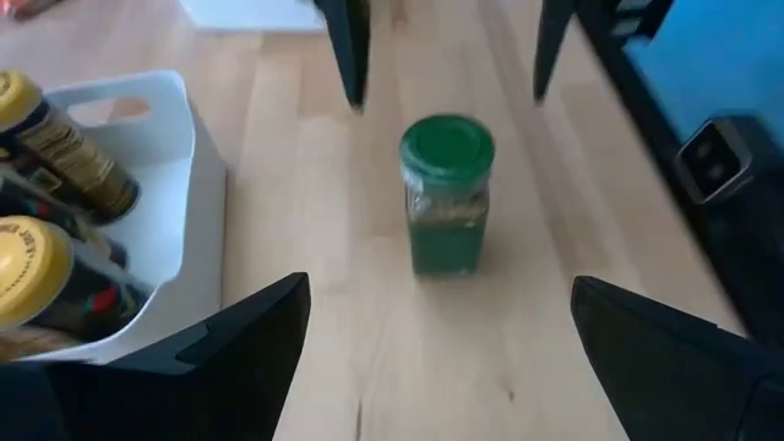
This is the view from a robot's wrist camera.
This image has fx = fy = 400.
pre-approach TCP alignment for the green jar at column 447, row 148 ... right: 1.4 cm, up: 2.6 cm
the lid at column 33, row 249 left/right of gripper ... left
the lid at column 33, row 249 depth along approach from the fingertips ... 5.4 cm
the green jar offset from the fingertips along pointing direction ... 8.8 cm
